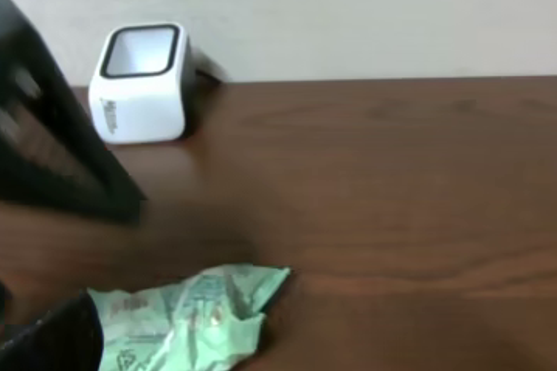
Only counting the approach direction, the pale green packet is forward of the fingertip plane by 128 mm.
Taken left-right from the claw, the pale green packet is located 87 mm left.
